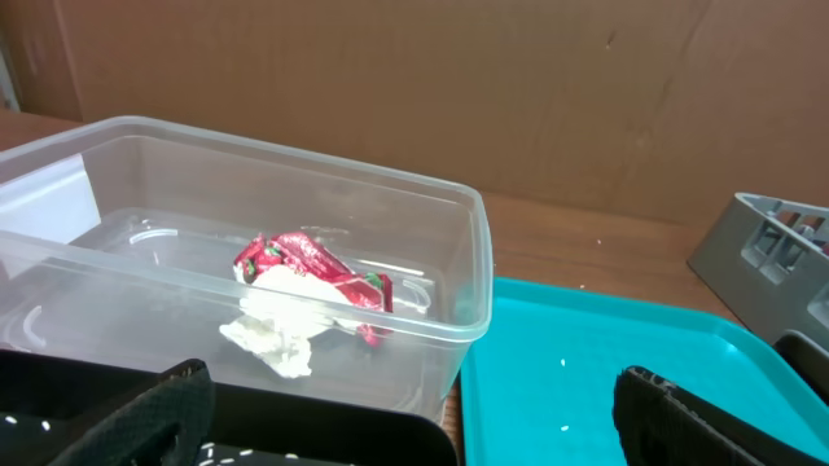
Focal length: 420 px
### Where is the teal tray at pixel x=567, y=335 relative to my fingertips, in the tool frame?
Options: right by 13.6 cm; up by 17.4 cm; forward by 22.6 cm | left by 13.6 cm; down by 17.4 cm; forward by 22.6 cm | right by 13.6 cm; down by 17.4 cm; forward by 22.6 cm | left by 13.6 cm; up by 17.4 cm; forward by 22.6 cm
right by 13.6 cm; down by 17.4 cm; forward by 22.6 cm

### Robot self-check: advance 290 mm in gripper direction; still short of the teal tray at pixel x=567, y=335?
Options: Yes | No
No

